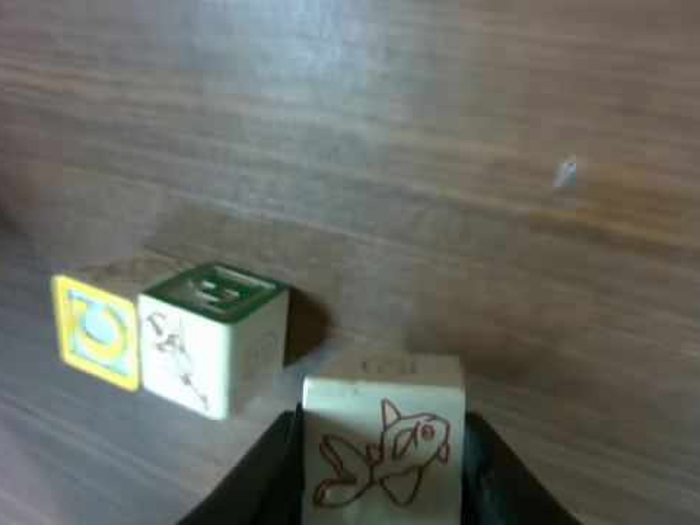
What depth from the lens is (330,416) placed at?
0.086 m

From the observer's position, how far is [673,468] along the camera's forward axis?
111mm

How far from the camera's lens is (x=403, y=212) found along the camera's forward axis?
0.397 ft

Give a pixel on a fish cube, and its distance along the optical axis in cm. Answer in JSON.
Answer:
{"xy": [382, 429], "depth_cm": 8.5}

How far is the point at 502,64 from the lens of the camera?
101mm

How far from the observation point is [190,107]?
139 mm

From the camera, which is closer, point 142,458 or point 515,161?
point 515,161

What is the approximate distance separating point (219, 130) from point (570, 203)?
0.096 metres

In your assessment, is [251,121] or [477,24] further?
[251,121]

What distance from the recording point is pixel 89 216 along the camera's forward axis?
0.554ft

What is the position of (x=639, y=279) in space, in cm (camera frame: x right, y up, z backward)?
(6.6, -0.4, -10.2)

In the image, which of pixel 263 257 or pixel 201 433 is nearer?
pixel 263 257

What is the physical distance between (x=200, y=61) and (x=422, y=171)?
69 mm

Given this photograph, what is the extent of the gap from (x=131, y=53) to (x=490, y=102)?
4.13 inches

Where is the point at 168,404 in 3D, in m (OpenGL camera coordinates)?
(-0.068, -0.053, -0.183)

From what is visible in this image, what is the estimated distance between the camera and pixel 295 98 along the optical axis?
12.4 centimetres

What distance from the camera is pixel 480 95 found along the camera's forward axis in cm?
10.5

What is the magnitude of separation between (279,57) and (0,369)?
7.79 inches
